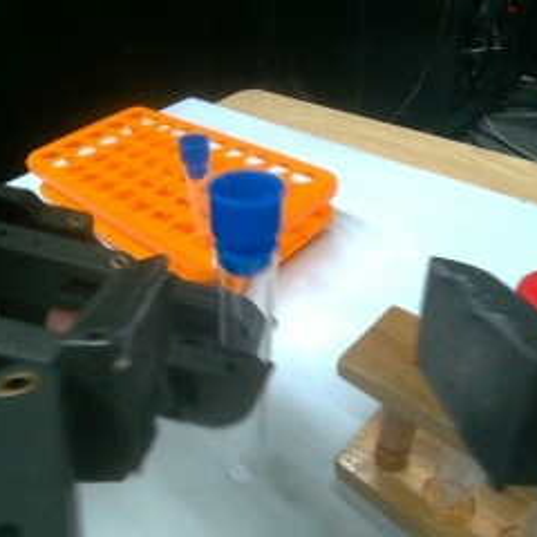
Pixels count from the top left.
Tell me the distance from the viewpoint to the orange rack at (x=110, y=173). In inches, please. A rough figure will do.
15 in
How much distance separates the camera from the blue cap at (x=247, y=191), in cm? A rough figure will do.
10 cm
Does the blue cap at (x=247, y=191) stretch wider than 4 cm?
no
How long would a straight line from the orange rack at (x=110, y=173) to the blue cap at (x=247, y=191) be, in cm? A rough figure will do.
29 cm
